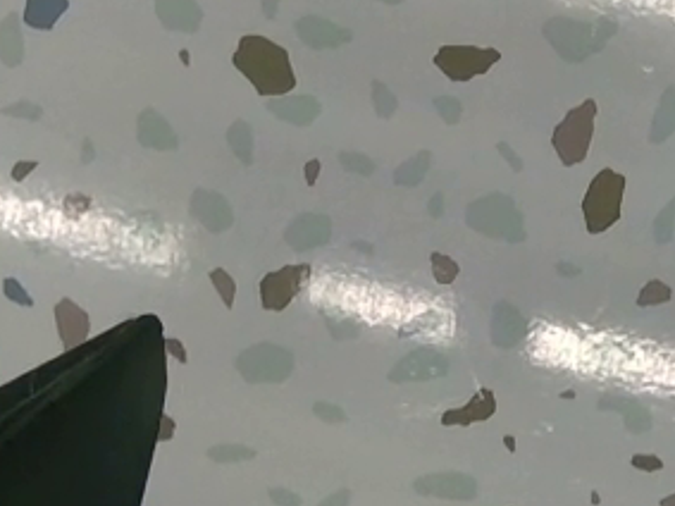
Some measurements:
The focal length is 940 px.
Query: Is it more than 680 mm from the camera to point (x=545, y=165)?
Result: nope
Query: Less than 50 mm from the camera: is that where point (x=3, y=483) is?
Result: nope
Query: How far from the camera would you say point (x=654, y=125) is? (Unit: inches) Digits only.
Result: 10.9
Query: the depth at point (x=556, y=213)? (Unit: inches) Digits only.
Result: 11.3
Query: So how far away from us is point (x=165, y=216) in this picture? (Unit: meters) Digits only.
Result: 0.310
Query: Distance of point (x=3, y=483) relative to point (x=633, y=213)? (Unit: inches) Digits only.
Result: 8.9
